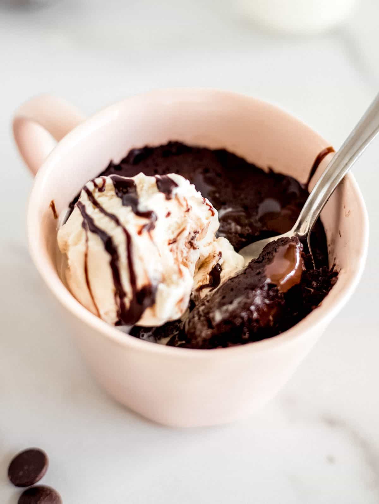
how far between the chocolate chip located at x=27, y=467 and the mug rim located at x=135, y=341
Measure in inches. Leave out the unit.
2.7

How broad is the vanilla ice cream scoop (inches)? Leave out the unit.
1.8

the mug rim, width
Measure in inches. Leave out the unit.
3.5

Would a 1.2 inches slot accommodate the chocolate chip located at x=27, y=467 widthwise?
yes

